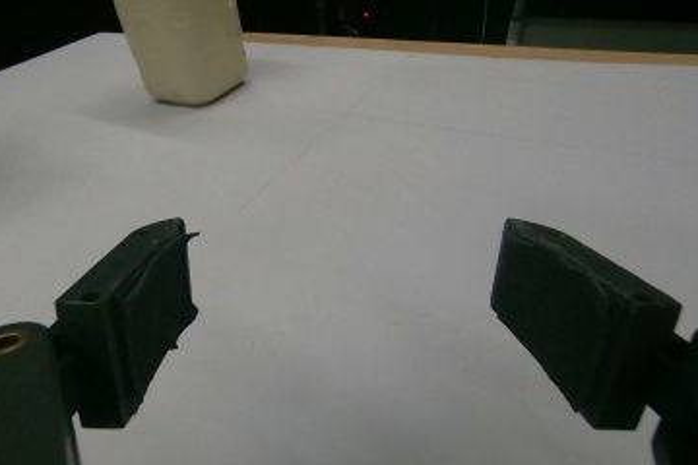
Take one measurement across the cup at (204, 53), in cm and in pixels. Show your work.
Actual size ≈ 9.7 cm
Opposite edges: (132, 53), (245, 53)
Apparent size = 245 − 132 = 113 px
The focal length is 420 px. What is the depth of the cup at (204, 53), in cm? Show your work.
Distance from the camera = focal length × actual size / apparent size = 420 × 9.7 / 113 = 36.1 cm
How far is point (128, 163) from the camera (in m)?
0.311
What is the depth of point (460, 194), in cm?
23.5
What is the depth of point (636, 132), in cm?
26.1
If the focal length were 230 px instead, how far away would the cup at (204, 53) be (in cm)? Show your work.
Distance from the camera = focal length × actual size / apparent size = 230 × 9.7 / 113 = 19.7 cm
